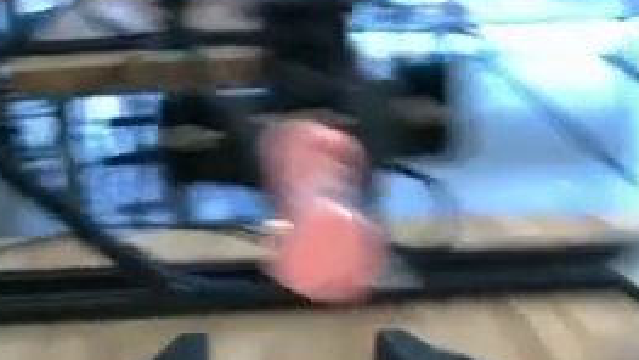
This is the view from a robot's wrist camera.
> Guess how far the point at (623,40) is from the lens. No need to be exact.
4550 mm
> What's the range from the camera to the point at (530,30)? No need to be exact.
4525 mm
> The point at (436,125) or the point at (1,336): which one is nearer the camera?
the point at (436,125)
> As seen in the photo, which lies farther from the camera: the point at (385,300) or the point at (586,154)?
the point at (586,154)
